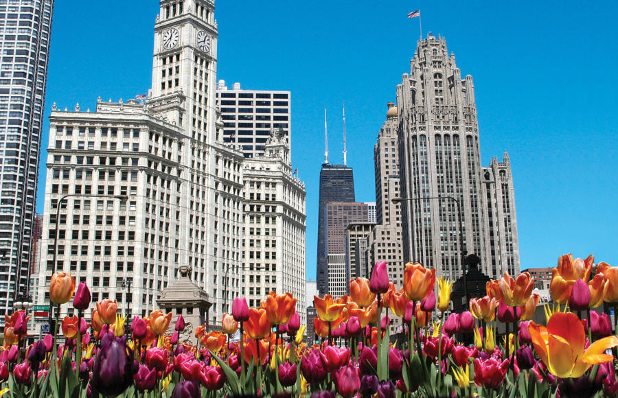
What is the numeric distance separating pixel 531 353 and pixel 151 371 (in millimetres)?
3043

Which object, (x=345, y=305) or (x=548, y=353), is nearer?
(x=548, y=353)

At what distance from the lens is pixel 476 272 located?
26125 millimetres

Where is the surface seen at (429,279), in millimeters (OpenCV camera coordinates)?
(1016, 680, 5160)

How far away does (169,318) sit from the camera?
748 cm

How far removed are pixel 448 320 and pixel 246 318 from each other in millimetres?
2296

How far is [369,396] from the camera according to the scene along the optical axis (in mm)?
3965

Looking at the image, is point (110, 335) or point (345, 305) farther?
point (345, 305)

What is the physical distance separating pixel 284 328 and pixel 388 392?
9.66 feet

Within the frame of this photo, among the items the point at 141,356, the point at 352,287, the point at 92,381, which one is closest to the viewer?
the point at 92,381

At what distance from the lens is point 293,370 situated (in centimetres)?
482

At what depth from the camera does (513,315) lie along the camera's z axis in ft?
18.3

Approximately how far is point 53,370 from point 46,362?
135 inches

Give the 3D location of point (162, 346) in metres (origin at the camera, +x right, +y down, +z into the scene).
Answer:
(-1.89, 1.90, 7.88)

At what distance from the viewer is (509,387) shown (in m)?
5.49

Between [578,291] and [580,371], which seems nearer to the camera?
[580,371]

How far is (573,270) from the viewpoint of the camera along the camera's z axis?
502 cm

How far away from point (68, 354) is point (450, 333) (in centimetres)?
396

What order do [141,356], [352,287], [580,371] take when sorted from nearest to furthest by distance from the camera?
[580,371] < [352,287] < [141,356]

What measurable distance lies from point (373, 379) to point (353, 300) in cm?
246

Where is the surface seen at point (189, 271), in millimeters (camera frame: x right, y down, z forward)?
(-5939, 3611, 30516)

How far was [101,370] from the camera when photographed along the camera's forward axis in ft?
12.1

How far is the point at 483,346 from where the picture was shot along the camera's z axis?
6789mm
